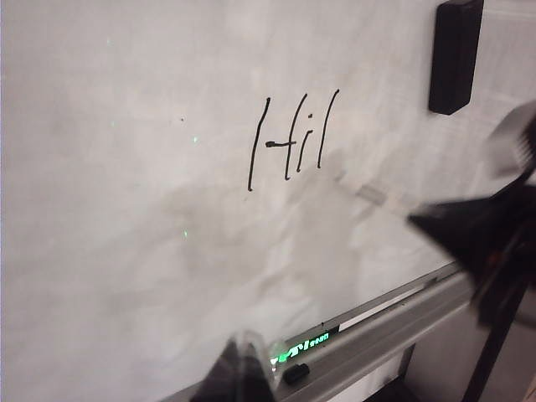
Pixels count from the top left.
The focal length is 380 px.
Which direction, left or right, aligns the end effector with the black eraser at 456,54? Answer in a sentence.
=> For alignment with the black eraser at 456,54, the direction of travel is right.
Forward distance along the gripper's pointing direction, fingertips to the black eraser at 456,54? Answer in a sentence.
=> Only counting the approach direction, the black eraser at 456,54 is forward of the fingertip plane by 38 cm.
